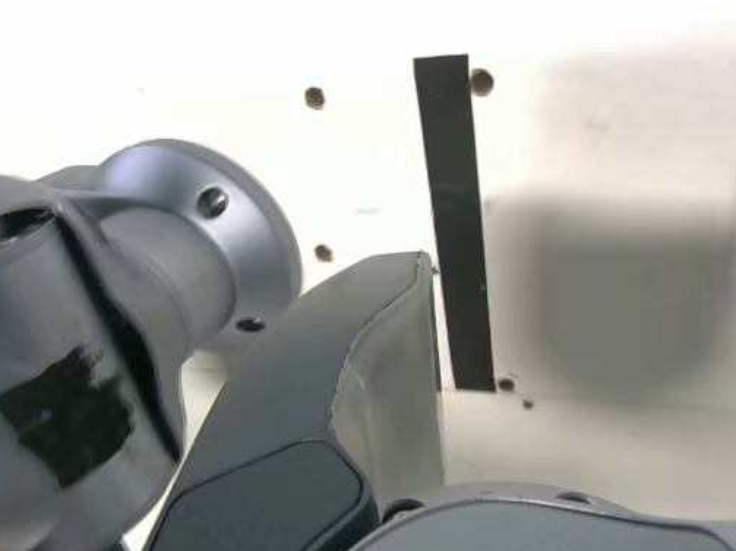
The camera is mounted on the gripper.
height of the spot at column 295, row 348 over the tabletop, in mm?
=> 145
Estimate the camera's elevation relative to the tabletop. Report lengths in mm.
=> 211
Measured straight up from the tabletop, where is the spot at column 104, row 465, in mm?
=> 111
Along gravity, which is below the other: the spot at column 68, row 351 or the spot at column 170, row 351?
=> spot at column 170, row 351
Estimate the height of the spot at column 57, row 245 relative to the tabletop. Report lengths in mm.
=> 91
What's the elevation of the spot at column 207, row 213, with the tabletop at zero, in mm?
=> 18
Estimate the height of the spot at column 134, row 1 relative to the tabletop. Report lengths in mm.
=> 0
